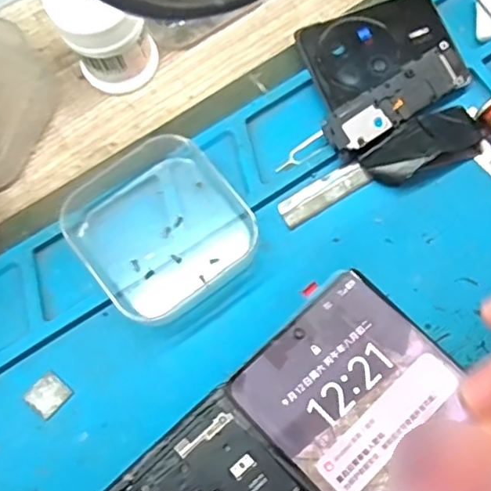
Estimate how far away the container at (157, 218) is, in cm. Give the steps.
Opposite edges: (94, 278), (226, 179)
True span: about 6.6 cm
Span in the image = sqrt((226 - 94)^2 + (278 - 179)^2) = 165 px
Focal length: about 590 px
Distance from the camera = focal length * true span / span in the image = 590 * 6.6 / 165 = 23.6 cm
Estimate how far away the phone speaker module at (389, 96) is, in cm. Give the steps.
Opposite edges: (327, 139), (458, 56)
True span: about 6.6 cm
Span in the image = sqrt((458 - 327)^2 + (139 - 56)^2) = 155 px
Distance from the camera = focal length * true span / span in the image = 590 * 6.6 / 155 = 25.1 cm
